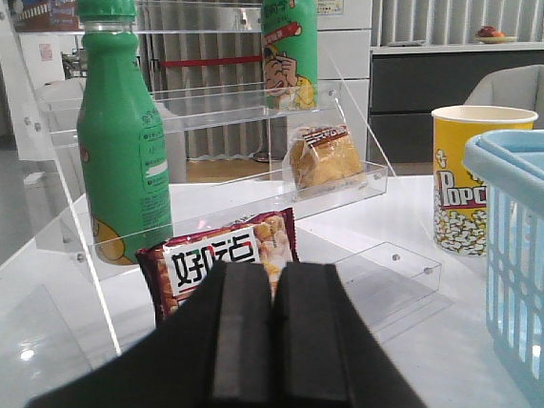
line length the bread at (323, 157) to point (300, 329):
42.2 cm.
the bread at (323, 157) depth estimate:
49.9 cm.
range to point (300, 329):
8.6 cm.
point (119, 184) depth estimate:
36.2 cm.
